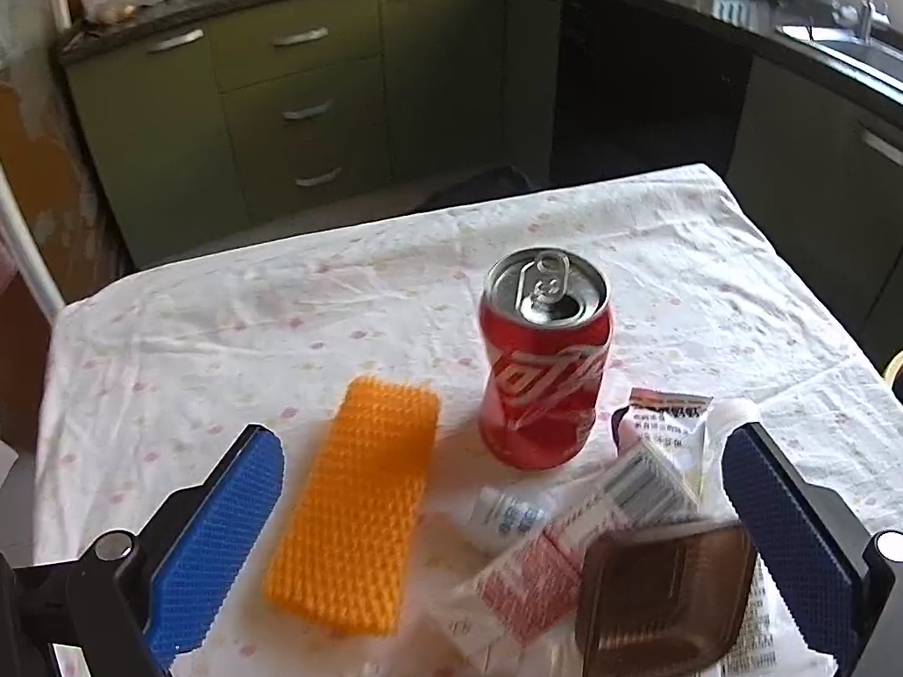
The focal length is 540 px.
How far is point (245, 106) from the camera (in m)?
1.283
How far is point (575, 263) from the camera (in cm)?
25.0
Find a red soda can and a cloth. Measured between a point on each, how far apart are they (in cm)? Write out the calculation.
Red soda can: pixel (545, 309), depth ≈ 23.0 cm
Cloth: pixel (175, 357), depth ≈ 33.2 cm
Difference in the image plane ≈ 25.0 cm
Depth difference = 33.2 - 23.0 = 10.2 cm
Distance = √(difference in the image plane² + depth difference²) = √(25.0² + 10.2²) = 27.0 cm
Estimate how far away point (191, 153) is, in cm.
127.8
